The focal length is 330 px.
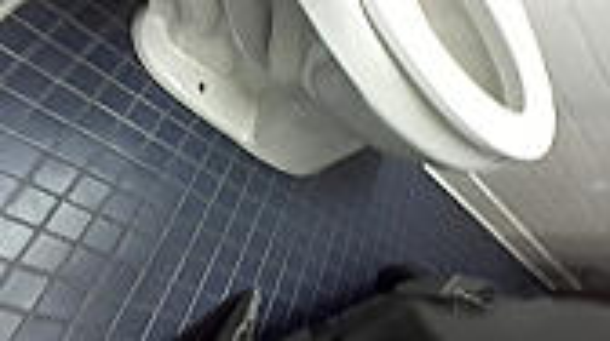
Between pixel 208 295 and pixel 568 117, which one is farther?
pixel 568 117

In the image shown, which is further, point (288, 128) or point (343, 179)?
point (343, 179)

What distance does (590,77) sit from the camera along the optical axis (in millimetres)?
662

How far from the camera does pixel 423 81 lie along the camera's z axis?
324 mm

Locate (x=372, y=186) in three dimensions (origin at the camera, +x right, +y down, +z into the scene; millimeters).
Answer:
(190, 19, 872)

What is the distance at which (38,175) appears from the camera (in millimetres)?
455

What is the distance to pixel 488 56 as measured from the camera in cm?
50.7

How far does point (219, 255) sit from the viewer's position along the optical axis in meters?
0.59

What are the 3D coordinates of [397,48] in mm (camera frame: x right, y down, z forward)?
(92, -125, 310)

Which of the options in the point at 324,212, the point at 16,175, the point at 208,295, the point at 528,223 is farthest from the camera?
the point at 528,223

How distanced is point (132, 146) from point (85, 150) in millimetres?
67

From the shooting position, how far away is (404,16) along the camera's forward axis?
12.76 inches

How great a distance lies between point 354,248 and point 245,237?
291 mm

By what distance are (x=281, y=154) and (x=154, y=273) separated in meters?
0.32

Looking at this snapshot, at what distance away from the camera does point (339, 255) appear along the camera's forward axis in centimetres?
75.7

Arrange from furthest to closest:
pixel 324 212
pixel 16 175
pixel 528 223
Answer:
pixel 528 223 → pixel 324 212 → pixel 16 175

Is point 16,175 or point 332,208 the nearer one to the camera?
point 16,175

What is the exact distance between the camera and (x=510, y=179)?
1.01 meters

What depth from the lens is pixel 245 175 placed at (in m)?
0.65

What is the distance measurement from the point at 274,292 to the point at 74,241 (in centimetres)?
35.0

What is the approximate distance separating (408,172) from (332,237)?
375 mm

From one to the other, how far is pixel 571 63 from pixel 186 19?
0.74 meters

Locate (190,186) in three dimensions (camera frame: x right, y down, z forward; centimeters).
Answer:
(-19.7, 1.3, 58.1)
